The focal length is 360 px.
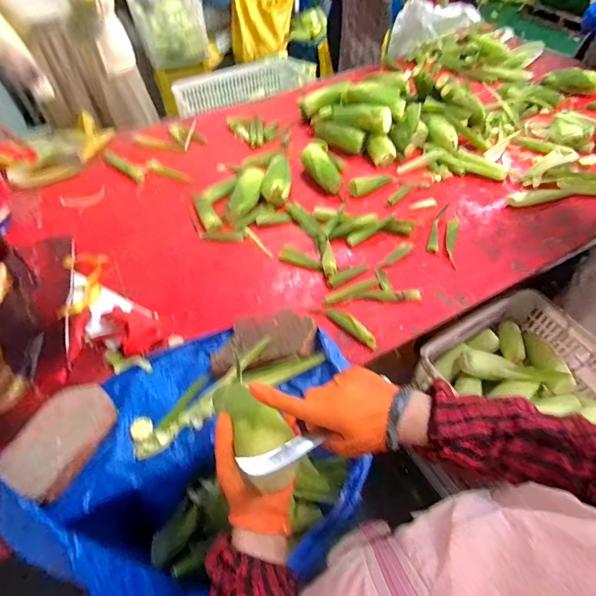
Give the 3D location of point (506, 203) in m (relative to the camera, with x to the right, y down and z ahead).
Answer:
(0.576, -0.262, 1.001)

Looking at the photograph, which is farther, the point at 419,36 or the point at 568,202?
the point at 419,36

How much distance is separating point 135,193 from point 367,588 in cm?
113.2

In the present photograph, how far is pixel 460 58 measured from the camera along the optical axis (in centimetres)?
166.0

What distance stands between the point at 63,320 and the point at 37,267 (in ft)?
0.682

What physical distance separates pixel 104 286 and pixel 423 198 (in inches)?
34.42

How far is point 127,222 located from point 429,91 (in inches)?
41.56

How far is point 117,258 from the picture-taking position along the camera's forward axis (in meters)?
0.921

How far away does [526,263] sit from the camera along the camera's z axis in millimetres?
844

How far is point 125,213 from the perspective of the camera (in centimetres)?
104.3

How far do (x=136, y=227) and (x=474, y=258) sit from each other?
2.919 feet

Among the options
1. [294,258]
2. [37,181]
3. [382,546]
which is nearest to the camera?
[382,546]

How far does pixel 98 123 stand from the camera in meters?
1.627

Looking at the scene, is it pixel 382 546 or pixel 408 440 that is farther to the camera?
pixel 408 440

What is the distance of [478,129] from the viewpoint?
1.216 metres

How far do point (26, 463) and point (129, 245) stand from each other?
0.546 meters

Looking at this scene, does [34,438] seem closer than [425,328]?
Yes

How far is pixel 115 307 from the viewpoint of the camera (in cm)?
81.6

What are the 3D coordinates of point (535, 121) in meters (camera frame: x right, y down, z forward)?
(0.849, -0.631, 1.297)

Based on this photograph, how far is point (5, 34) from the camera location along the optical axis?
3.867 ft

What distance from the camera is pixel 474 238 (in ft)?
3.043

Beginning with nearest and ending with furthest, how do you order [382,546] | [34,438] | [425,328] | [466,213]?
[382,546]
[34,438]
[425,328]
[466,213]

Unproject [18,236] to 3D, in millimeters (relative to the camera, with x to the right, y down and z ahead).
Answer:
(-744, -163, 964)
